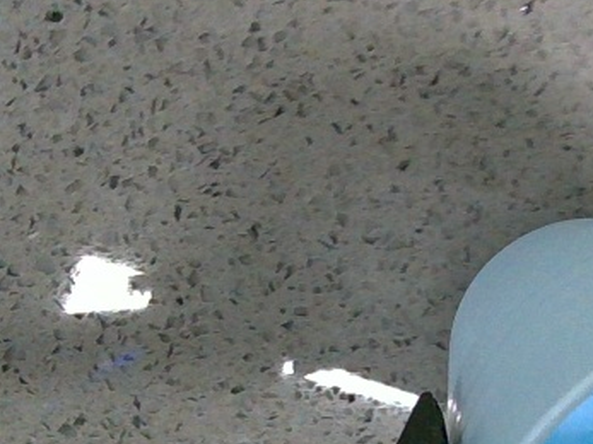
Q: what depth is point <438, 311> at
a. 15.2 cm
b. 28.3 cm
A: a
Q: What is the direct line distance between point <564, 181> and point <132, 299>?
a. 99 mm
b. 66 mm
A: a
